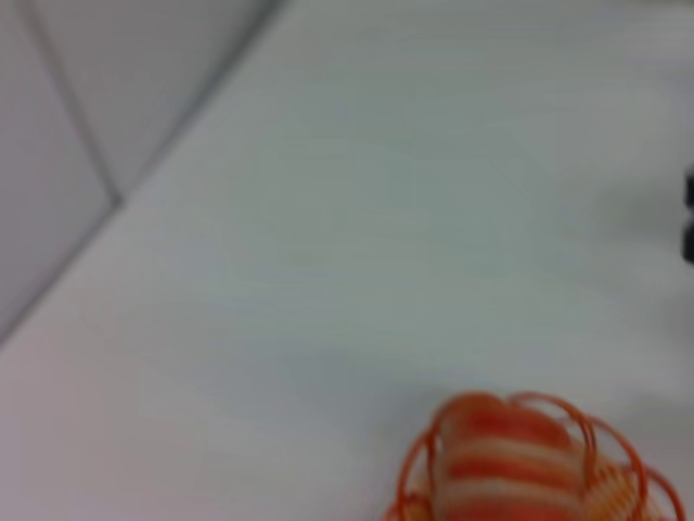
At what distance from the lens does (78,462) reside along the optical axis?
34.4 centimetres

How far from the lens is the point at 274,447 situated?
345 millimetres

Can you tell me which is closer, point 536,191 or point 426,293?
point 426,293

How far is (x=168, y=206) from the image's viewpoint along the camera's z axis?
488 mm

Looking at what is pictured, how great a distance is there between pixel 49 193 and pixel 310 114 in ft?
0.753

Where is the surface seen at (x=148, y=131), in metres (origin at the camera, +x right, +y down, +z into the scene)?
(-0.144, -0.099, 0.501)

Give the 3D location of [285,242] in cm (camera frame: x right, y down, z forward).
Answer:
(-3.7, -1.4, 45.3)

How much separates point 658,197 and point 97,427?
1.280 ft

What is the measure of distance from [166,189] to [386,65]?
9.37 inches

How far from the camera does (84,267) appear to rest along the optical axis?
1.469ft

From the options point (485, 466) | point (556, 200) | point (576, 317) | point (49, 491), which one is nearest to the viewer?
point (485, 466)

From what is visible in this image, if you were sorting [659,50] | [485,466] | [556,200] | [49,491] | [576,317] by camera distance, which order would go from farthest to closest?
[659,50]
[556,200]
[576,317]
[49,491]
[485,466]

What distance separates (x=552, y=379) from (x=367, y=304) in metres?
0.116

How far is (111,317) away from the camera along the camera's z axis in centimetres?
41.5

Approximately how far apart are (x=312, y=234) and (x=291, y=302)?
0.062 m

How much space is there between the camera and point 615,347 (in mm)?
378

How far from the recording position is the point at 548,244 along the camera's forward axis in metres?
0.437

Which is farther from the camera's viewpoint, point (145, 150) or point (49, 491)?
point (145, 150)

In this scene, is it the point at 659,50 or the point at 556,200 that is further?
the point at 659,50

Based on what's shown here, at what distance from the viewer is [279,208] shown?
0.478 meters

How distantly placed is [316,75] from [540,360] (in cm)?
35.0

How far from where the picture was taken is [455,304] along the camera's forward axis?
1.332 feet

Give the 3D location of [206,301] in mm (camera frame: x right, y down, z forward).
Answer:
(-84, 24, 419)
